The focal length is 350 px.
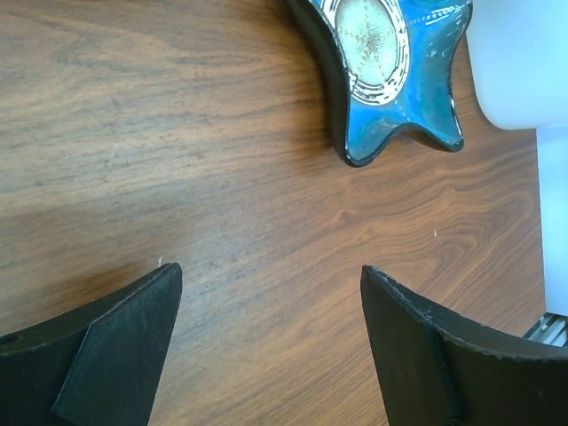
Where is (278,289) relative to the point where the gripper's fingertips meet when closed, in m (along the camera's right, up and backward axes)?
(0.000, -0.028, -0.097)

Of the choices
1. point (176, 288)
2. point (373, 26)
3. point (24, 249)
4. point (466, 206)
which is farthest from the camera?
point (466, 206)

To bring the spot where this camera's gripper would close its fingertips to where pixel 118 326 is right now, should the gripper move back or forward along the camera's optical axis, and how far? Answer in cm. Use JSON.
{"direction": "back", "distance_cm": 5.7}

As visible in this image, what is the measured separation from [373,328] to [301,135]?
16.3 cm

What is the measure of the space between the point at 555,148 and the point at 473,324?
22.33 inches

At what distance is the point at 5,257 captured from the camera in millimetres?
158

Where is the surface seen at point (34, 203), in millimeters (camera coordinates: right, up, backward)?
(-122, 6, -163)

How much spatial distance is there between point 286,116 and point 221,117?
0.050m

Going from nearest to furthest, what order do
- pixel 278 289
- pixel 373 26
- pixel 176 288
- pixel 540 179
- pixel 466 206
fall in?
pixel 176 288 < pixel 278 289 < pixel 373 26 < pixel 466 206 < pixel 540 179

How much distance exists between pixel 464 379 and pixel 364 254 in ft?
0.770

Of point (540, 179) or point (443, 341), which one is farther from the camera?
point (540, 179)

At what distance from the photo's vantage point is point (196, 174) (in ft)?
0.683

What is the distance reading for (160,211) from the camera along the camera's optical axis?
0.197 meters

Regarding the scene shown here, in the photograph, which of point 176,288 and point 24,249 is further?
point 24,249

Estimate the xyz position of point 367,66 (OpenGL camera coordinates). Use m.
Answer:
(0.063, 0.121, -0.279)

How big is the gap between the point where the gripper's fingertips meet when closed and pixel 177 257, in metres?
0.080

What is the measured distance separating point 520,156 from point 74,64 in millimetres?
521

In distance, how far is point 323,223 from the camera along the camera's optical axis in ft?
0.879

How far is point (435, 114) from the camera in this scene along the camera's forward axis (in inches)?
11.76

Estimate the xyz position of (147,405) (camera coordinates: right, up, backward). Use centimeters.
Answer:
(-4.6, -6.2, -11.2)

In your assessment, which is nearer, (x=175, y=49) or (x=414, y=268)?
(x=175, y=49)

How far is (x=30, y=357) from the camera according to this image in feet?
0.198

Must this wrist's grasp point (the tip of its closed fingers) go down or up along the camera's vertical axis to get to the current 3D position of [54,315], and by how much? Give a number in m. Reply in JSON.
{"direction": "down", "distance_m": 0.025}

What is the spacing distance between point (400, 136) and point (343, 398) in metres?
0.235

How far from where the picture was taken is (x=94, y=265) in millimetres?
178

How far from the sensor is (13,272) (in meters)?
0.159

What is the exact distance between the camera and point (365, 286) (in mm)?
139
